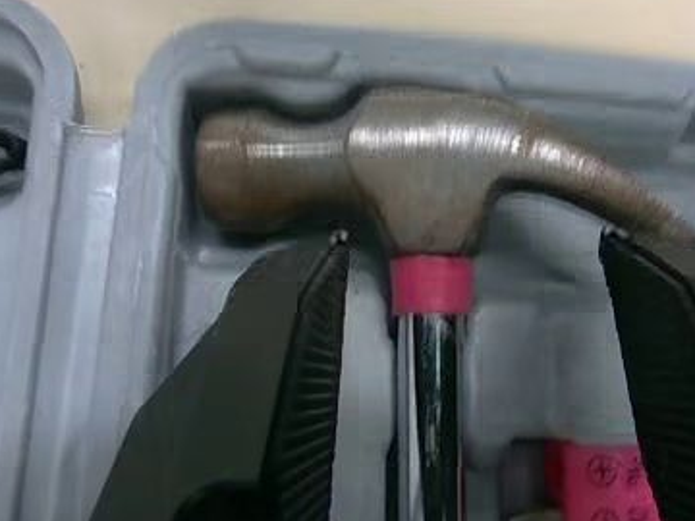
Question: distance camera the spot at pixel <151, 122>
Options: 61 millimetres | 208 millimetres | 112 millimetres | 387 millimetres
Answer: 112 millimetres

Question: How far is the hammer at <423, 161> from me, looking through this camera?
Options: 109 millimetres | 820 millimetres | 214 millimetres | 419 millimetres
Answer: 109 millimetres

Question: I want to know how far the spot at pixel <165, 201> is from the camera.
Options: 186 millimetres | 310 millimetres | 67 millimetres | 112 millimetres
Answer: 112 millimetres

